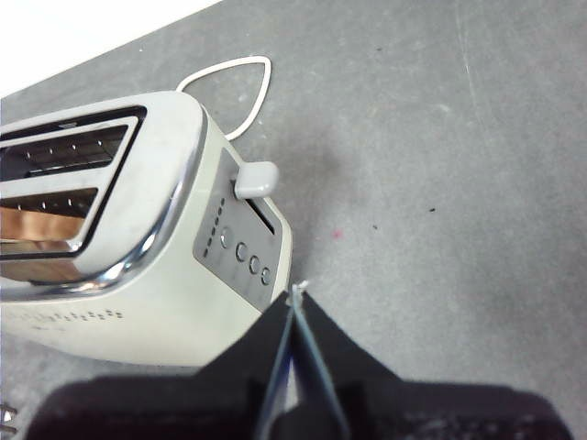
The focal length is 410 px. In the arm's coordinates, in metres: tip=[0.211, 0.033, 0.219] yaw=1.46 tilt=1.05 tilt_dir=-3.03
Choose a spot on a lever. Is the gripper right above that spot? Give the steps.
Lever: at (258, 179)
Spot straight below the gripper: (403, 422)
Offset right in the image: about -0.058 m
Offset up in the image: about 0.129 m
Image right, in the arm's axes = (cos(yaw), sin(yaw)) = (cos(1.46), sin(1.46)) = (0.111, 0.994)
Image up, in the arm's axes = (-sin(yaw), cos(yaw)) = (-0.994, 0.111)
Move = offset right * image right + offset up * image up = -0.058 * (0.111, 0.994) + 0.129 * (-0.994, 0.111) = (-0.135, -0.043) m
Target = tip + move = (0.211, 0.033) + (-0.135, -0.043) = (0.076, -0.010) m
Distance to move = sqrt((-0.135)^2 + (-0.043)^2) = 0.142 m
Lined up (within 0.02 m)? 0.142 >= 0.02, so no
